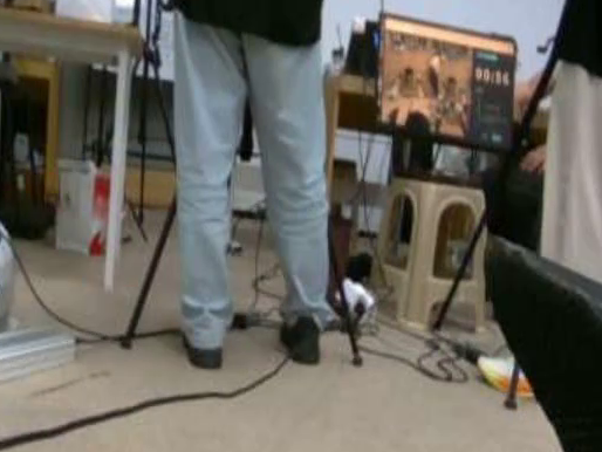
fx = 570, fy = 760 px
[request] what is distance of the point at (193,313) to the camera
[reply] It's roughly 54.8 inches from the lens.
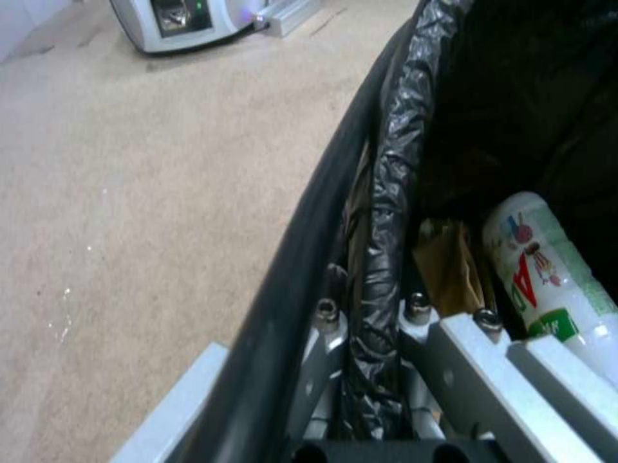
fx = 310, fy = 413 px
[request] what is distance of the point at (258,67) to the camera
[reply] It's roughly 37.0 inches from the lens.
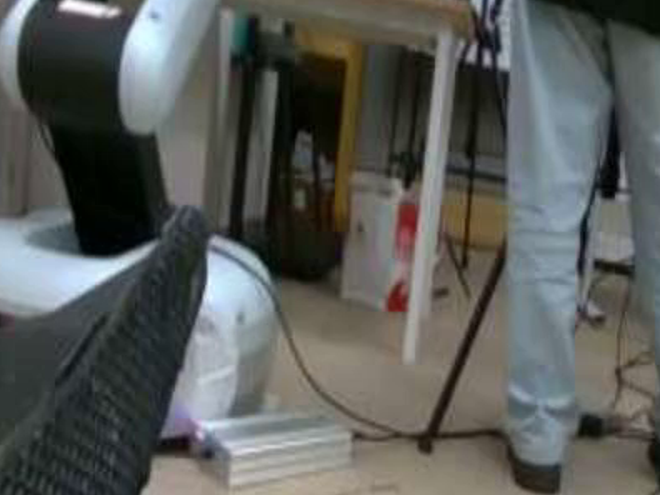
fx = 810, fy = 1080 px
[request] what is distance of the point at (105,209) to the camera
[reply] It's roughly 55.8 inches from the lens.
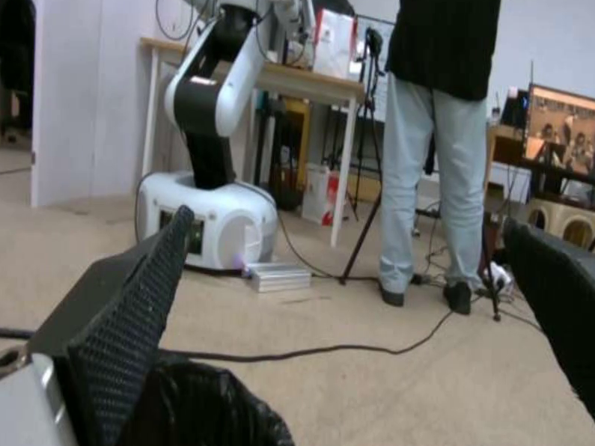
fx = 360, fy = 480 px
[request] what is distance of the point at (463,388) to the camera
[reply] It's roughly 36.5 inches from the lens.
